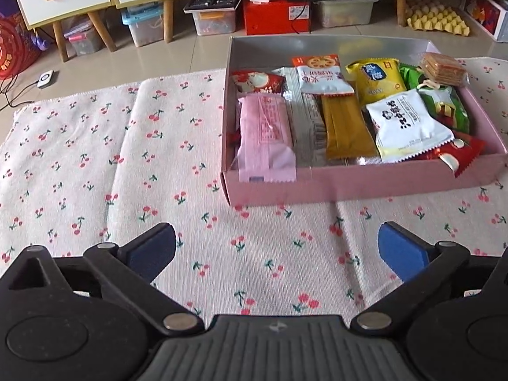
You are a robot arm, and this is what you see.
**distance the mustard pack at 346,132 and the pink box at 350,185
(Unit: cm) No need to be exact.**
Around 5 cm, point to point.

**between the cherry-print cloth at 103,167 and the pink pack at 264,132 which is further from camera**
The cherry-print cloth lies farther out.

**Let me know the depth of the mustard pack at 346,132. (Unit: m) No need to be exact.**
0.27 m from the camera.

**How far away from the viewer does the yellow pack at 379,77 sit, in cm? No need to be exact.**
Estimated at 34 cm.

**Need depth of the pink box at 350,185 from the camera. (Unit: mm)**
Approximately 247 mm.

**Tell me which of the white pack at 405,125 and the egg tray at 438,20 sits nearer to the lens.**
Closer: the white pack

